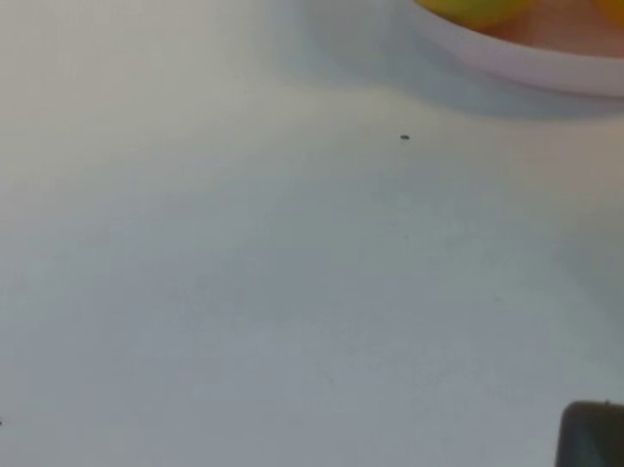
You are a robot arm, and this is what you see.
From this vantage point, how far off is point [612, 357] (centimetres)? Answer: 29
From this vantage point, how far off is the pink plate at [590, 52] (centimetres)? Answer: 39
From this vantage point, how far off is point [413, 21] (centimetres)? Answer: 40
